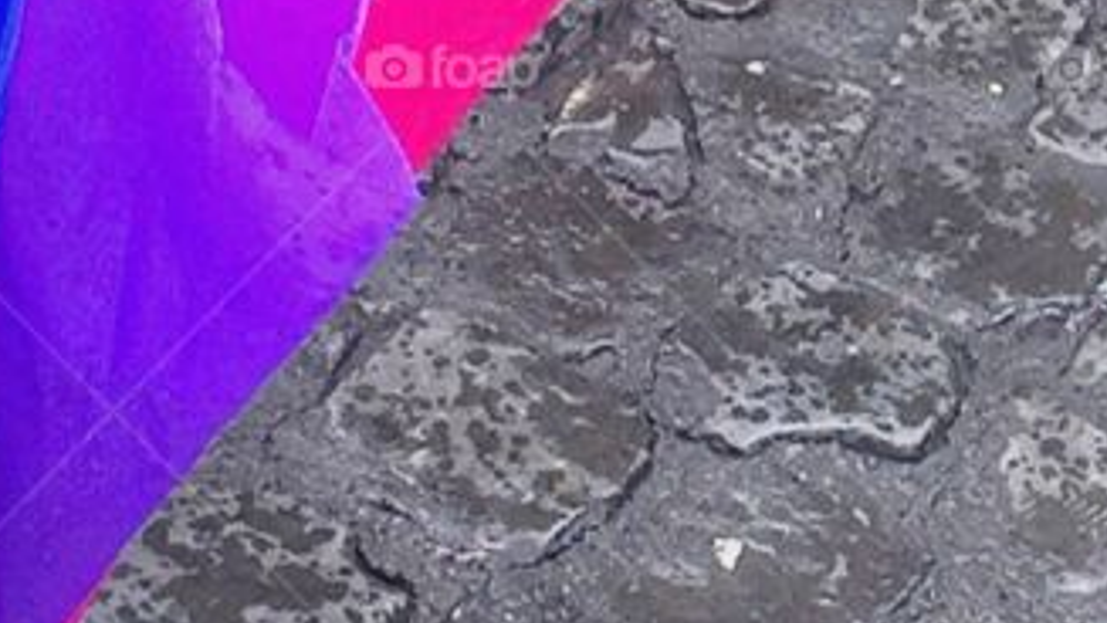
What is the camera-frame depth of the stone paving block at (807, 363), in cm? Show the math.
Edges: (658, 365), (961, 378)
Actual size across the view ≈ 22.9 cm
Size in the image = √((961 - 658)² + (378 - 365)²) = 303 px
Focal length ≈ 4570 px
Depth = focal length × actual size / size in the image = 4570 × 22.9 / 303 = 345.4 cm
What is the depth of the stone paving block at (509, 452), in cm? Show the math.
Edges: (331, 428), (653, 430)
Actual size across the view ≈ 24.0 cm
Size in the image = √((653 - 331)² + (430 - 428)²) = 322 px
Depth = focal length × actual size / size in the image = 4570 × 24.0 / 322 = 340.6 cm
